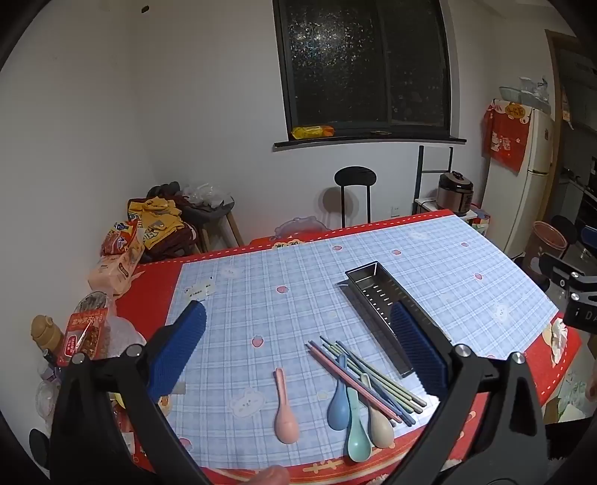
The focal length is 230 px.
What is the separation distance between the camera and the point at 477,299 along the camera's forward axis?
1.449 feet

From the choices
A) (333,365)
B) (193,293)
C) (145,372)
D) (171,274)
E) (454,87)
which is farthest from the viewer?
(454,87)

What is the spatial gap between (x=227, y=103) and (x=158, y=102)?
42.6cm

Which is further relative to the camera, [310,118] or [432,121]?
[432,121]

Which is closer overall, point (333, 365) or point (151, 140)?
point (333, 365)

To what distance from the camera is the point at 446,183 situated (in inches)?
51.21

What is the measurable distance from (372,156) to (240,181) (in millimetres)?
864

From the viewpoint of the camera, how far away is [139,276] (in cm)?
64.5

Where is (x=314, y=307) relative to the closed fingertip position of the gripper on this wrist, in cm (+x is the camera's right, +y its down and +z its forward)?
(3.7, 12.1, 37.8)

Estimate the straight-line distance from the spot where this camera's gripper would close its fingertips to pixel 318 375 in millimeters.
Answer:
323

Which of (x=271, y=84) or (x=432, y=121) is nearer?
(x=271, y=84)

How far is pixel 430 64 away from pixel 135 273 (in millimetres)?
2248

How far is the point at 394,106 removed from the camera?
1.358m

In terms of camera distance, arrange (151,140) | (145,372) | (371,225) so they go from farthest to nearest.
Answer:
(151,140)
(371,225)
(145,372)

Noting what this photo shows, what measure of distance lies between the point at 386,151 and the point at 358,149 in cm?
22.2

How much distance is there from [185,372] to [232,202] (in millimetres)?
937

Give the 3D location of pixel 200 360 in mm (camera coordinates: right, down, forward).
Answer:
(-205, 253, 401)

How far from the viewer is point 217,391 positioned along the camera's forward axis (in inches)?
13.53

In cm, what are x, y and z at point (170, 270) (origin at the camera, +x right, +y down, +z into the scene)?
(-41.8, 10.1, 66.6)

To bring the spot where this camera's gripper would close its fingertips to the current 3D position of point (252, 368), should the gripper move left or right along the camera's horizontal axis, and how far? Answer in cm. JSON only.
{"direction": "left", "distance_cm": 9.0}

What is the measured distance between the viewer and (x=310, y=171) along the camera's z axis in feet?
4.540

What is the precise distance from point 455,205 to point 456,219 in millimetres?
705

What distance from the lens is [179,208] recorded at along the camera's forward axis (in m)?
1.012

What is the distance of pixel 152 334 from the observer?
0.452 metres

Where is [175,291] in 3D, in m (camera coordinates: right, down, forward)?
(-0.353, 0.150, 0.582)

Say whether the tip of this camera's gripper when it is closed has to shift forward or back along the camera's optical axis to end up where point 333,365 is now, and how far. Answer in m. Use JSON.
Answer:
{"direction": "forward", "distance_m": 0.239}

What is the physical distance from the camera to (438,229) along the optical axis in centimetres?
71.8
